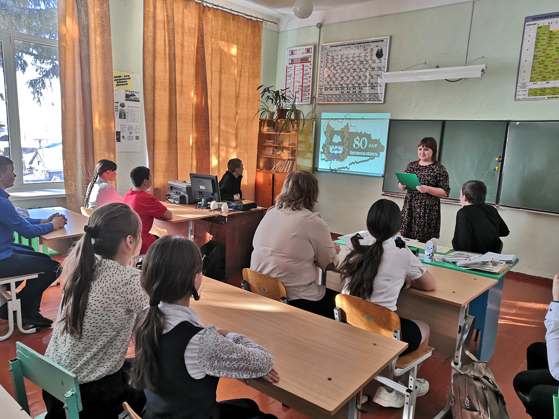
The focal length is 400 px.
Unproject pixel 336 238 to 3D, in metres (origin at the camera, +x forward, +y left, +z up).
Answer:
(6.18, -0.88, -0.45)

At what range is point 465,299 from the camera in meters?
2.00

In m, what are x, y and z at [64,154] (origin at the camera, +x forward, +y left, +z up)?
(4.48, 2.43, 0.62)

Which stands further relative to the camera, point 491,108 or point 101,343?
point 491,108

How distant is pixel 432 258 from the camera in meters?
2.64

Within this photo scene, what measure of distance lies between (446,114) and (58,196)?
4804 mm

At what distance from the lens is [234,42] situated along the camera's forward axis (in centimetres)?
608

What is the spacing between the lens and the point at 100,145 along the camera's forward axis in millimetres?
4762

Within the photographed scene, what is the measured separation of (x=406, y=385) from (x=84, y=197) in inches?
163

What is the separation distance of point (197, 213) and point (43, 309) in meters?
1.55

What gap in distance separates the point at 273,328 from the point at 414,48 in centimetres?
482

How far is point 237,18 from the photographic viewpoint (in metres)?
6.05

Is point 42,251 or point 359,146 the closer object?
point 42,251

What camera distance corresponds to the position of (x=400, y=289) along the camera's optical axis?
84.0 inches

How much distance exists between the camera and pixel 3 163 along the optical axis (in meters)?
2.86

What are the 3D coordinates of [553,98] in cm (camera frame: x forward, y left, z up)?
(422, -291, 118)

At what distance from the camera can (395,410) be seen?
216cm

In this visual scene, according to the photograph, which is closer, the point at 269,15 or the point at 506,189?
the point at 506,189

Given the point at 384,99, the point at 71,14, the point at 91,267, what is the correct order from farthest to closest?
the point at 384,99
the point at 71,14
the point at 91,267

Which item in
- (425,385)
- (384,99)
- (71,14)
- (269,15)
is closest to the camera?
(425,385)

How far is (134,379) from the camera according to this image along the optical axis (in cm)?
113

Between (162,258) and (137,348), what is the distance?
0.86ft

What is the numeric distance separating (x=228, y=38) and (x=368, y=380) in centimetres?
579
